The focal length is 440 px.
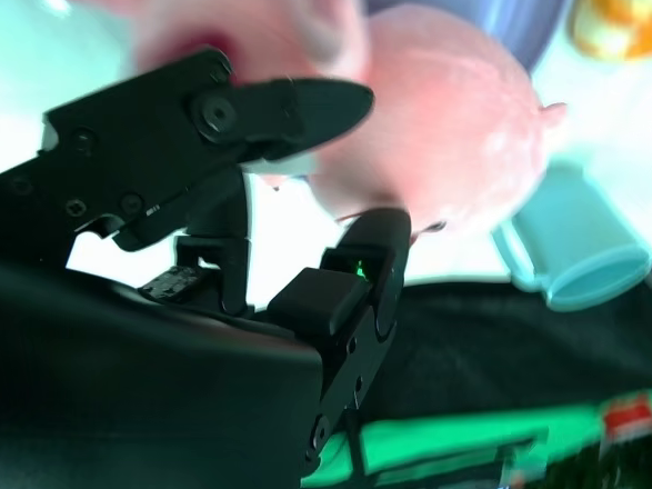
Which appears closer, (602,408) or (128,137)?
(128,137)

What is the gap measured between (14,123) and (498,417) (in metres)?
0.757

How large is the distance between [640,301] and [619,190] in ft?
1.795

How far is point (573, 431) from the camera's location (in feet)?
2.992

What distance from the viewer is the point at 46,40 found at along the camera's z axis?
0.699ft

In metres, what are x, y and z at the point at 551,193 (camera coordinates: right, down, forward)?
(0.177, -0.040, 0.338)

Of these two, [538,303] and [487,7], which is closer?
[487,7]

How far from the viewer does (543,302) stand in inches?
31.16

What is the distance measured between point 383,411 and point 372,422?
0.025 m

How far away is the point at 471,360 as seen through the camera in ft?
2.456

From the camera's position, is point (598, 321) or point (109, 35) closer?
point (109, 35)

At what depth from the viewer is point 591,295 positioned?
348 mm

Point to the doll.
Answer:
(454, 117)

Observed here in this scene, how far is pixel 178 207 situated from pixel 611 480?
443.9 centimetres

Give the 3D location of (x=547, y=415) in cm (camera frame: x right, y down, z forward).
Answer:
(38.5, 29.7, 74.9)

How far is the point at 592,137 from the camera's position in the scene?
1.091 ft

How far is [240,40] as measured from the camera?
11.4 centimetres

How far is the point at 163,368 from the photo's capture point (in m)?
0.061
